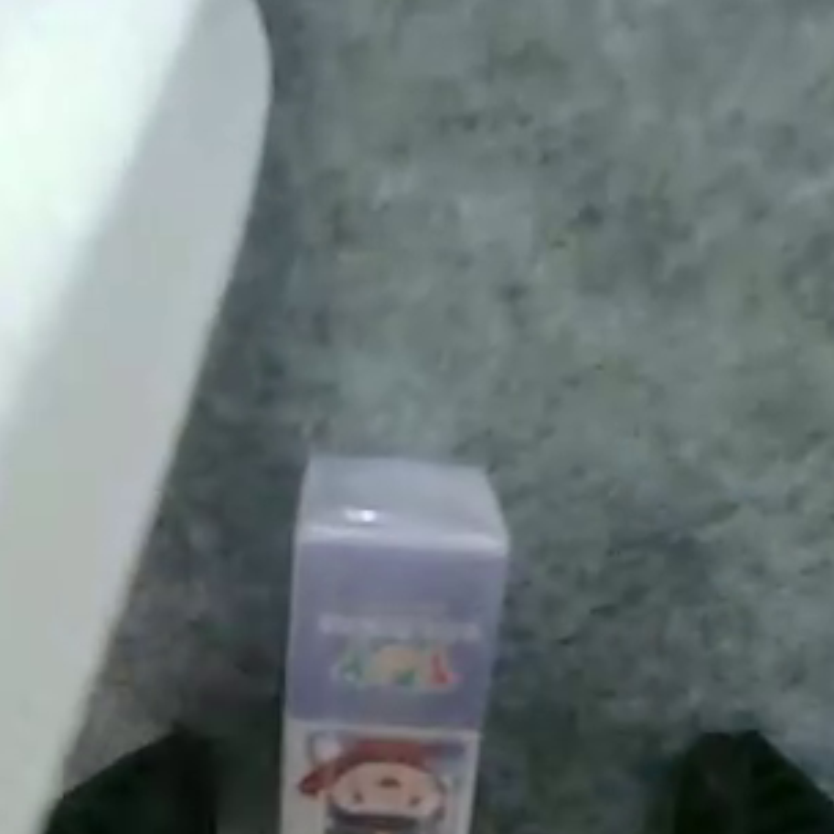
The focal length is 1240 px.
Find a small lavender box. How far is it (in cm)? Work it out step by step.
Location: (401, 539)
Opposite edges: (283, 769), (472, 786)
Apparent size = sqrt((472 - 283)^2 + (786 - 769)^2) = 190 px
Actual size: about 1.5 cm
Depth = focal length * actual size / apparent size = 1240 * 1.5 / 190 = 9.8 cm
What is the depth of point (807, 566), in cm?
10.6
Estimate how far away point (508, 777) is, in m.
0.12
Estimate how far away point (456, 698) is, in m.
0.10
